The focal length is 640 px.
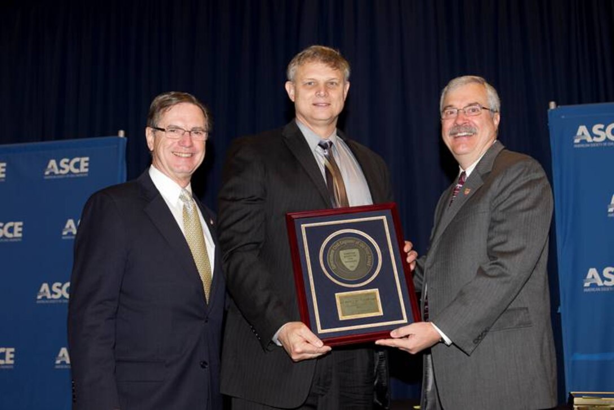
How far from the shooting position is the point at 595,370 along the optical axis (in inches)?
183

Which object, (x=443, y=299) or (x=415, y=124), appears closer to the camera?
(x=443, y=299)

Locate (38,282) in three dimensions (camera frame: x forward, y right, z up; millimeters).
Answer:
(5395, -2267, -651)

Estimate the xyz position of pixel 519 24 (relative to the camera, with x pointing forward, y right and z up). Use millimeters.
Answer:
(5828, 1939, 1646)

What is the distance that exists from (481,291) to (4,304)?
4.28 m

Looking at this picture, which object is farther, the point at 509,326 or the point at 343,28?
the point at 343,28

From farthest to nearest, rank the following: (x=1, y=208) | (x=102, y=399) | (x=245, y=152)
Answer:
(x=1, y=208)
(x=245, y=152)
(x=102, y=399)

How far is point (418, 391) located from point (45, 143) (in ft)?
12.8

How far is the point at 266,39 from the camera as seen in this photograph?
20.2ft

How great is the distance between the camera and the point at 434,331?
109 inches

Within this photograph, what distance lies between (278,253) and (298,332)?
1.38ft

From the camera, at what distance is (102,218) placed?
2.76m

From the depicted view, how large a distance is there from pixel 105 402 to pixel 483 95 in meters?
2.28

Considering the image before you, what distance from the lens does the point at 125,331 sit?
274cm

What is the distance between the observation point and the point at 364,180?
10.8 feet

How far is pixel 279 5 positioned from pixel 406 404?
12.6 feet

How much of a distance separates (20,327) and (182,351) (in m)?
3.22

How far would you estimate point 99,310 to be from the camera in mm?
2656

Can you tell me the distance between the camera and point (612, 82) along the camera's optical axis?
5695mm

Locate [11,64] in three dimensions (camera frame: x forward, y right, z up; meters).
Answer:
(6.77, -3.13, 1.49)

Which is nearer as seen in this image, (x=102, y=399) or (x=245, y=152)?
(x=102, y=399)

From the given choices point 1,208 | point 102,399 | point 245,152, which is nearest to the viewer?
point 102,399

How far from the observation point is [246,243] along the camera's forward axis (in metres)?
2.92
